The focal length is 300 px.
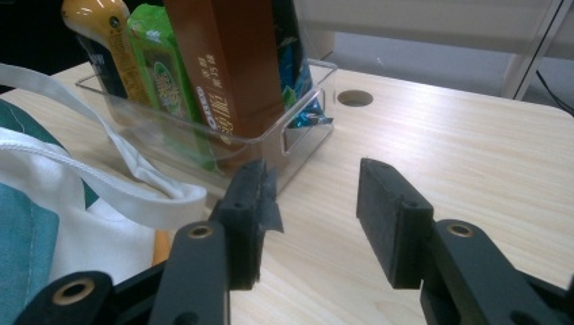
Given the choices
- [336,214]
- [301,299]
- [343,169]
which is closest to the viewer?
[301,299]

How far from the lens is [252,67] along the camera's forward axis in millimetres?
212

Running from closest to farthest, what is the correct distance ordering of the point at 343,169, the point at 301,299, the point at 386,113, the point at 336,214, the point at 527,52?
the point at 301,299 < the point at 336,214 < the point at 343,169 < the point at 386,113 < the point at 527,52

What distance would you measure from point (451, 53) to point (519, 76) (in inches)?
35.66

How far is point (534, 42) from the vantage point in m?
1.233

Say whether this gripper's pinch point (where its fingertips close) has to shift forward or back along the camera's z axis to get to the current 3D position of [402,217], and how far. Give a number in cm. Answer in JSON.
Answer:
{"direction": "back", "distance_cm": 4.3}

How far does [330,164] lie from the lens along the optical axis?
12.44 inches

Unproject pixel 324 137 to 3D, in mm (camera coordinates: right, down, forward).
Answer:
(44, -30, 348)

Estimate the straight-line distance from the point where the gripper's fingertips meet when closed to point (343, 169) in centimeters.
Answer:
20.2

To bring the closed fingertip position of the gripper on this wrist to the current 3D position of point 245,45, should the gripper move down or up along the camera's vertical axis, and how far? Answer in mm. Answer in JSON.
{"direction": "up", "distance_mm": 87}

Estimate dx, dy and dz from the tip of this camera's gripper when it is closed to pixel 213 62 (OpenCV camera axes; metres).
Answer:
(-0.059, -0.075, 0.090)

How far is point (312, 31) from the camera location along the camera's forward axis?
183.1 cm

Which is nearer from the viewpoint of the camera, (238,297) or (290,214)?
(238,297)

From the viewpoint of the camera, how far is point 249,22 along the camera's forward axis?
0.195 metres

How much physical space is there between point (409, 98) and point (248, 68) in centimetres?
28.3

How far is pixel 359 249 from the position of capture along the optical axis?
235 mm

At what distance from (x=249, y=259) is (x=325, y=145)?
27.6cm

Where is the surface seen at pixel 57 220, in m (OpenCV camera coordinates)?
(-0.117, 0.029, 0.150)

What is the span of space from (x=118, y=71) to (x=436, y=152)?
34.0cm

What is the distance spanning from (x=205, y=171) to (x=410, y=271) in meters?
0.260

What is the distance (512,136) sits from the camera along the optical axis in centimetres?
32.8

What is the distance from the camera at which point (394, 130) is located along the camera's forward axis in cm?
35.4

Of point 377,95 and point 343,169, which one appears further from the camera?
point 377,95

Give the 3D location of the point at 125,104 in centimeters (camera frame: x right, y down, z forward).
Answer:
(-16.5, -5.9, 29.9)

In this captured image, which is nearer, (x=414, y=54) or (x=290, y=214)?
(x=290, y=214)

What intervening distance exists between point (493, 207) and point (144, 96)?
1.154 feet

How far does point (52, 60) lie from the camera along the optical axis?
3.776ft
